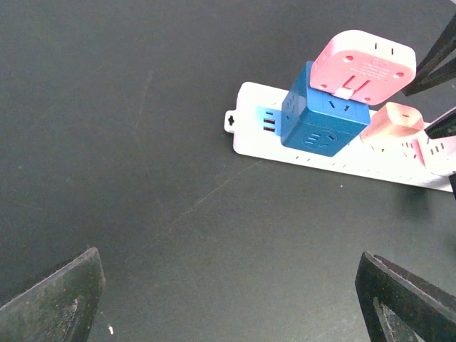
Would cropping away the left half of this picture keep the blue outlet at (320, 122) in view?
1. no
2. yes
2
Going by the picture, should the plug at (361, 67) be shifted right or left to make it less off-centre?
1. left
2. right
1
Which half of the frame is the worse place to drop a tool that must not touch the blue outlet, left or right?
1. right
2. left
1
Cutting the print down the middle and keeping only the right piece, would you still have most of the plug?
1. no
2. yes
2
